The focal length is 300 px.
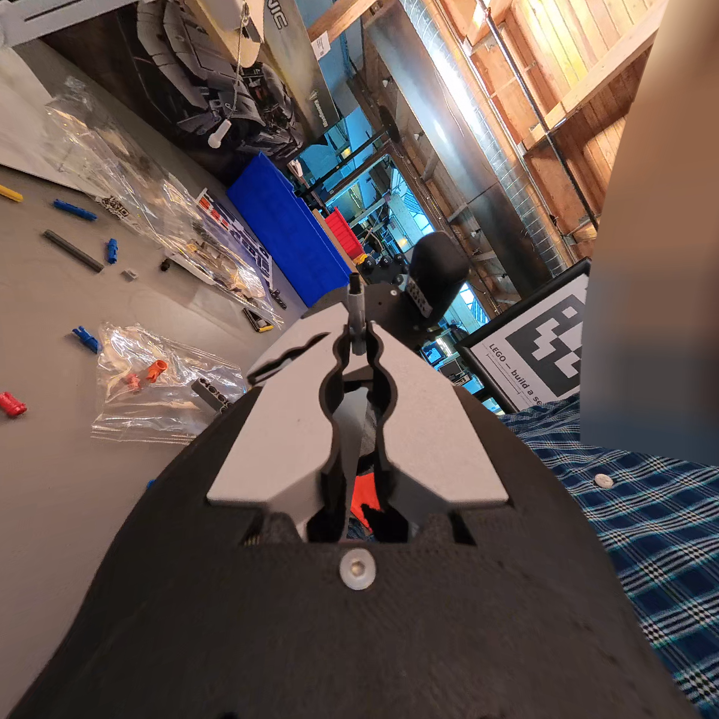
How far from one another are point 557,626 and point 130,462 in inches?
7.02

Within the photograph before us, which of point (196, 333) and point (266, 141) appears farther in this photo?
point (266, 141)

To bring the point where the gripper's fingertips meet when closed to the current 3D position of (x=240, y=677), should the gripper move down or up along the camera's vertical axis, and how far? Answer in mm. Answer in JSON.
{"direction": "down", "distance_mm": 56}

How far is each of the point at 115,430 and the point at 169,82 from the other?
0.497m

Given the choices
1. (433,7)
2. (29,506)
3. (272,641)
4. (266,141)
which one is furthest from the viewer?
(433,7)

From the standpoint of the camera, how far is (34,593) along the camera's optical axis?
100 mm

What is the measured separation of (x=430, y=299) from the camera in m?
0.244

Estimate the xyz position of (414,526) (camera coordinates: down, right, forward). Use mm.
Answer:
(40, 13, 73)

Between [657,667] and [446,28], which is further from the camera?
[446,28]

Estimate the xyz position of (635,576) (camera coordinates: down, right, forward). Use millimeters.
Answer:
(117, 148, 162)

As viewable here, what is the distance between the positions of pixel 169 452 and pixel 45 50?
44.1 centimetres

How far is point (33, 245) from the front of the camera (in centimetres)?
17.3

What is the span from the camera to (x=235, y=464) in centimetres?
7.1

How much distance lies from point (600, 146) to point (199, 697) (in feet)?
14.867

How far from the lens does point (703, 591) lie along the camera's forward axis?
14.7 cm

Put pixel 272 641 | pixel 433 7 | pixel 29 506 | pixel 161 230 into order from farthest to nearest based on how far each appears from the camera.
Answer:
pixel 433 7 → pixel 161 230 → pixel 29 506 → pixel 272 641

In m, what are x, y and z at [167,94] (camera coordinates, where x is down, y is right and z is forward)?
(-0.364, -0.264, 0.415)

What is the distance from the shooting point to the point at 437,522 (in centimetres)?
5.9

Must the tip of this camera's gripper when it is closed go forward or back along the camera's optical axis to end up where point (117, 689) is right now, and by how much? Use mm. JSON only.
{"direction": "back", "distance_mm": 114}

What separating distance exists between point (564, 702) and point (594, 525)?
21.0cm

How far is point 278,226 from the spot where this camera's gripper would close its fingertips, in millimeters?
505

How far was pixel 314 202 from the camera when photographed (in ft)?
15.367

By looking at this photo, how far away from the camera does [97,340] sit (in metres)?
0.173

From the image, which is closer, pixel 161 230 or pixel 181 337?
pixel 181 337

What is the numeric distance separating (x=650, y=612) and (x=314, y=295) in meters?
0.567

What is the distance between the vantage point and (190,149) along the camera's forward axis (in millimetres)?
501

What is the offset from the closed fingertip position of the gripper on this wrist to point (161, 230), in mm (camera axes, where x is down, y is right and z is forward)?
(-109, -192, 141)
